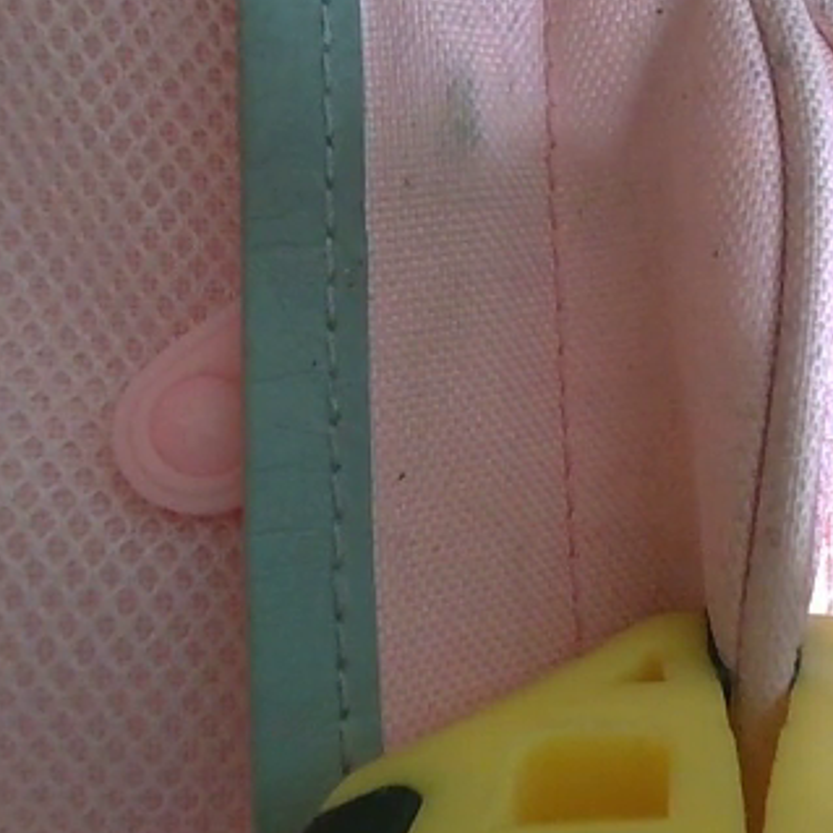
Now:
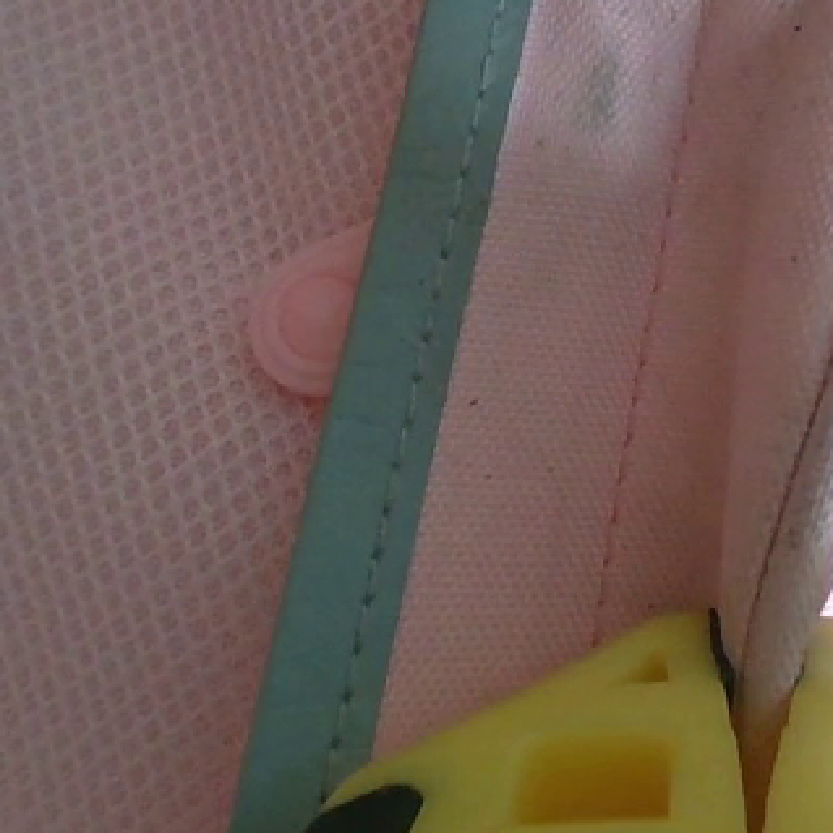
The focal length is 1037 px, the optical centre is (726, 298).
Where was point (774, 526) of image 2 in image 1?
moved
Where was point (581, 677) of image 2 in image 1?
on the gripper
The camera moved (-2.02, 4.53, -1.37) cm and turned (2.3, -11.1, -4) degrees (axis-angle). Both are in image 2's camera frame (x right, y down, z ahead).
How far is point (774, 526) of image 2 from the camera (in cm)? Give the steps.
Match in image 1: it moved, so can't triangulate
Estimated depth ≈ 8.3 cm
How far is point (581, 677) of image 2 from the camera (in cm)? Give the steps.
Match in image 1: it moves with the camera, so can't triangulate
Estimated depth ≈ 7.9 cm
